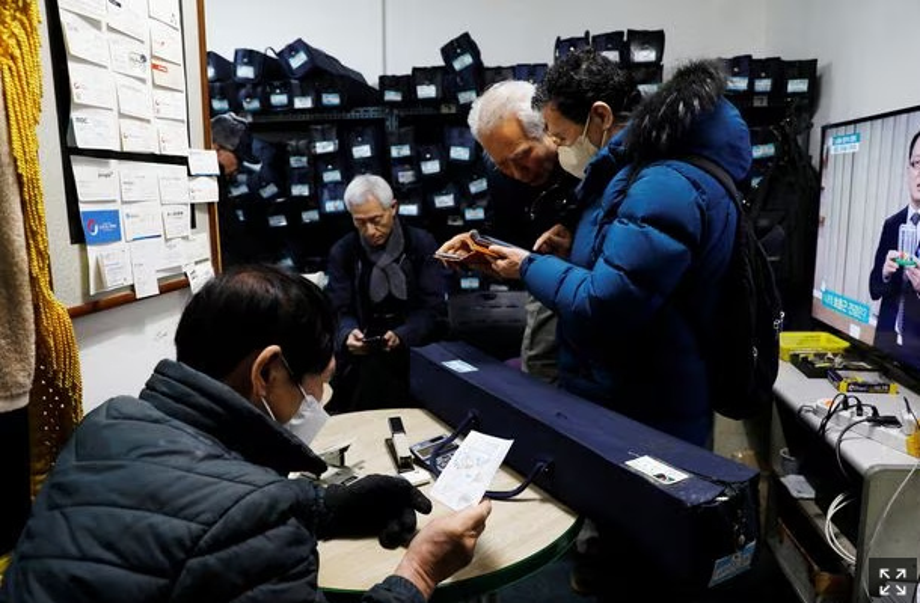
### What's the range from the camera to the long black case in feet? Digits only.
4.9

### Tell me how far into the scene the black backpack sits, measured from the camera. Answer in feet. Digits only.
5.6

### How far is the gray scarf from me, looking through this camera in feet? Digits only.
11.0

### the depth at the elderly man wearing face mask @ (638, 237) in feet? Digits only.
5.3

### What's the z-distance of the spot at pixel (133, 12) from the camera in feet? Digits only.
5.6

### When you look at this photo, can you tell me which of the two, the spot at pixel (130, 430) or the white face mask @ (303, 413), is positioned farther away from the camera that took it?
white face mask @ (303, 413)

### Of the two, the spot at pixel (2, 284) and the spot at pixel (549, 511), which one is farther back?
spot at pixel (549, 511)

